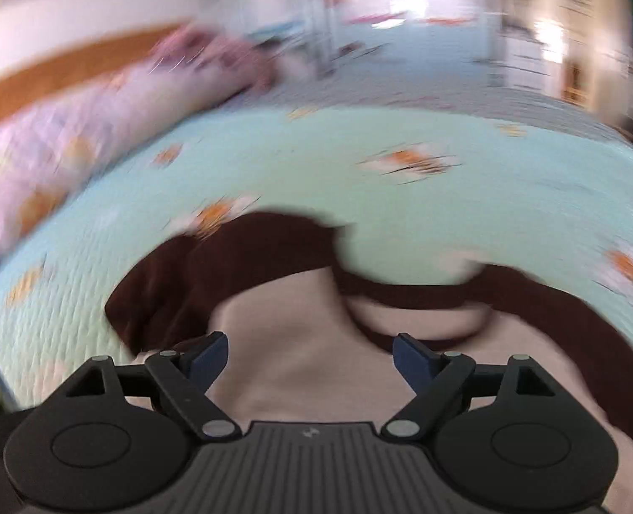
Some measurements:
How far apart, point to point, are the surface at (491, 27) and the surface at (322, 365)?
approximately 2406 millimetres

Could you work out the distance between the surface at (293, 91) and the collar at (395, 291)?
approximately 1027 millimetres

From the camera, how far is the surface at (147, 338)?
approximately 211 millimetres

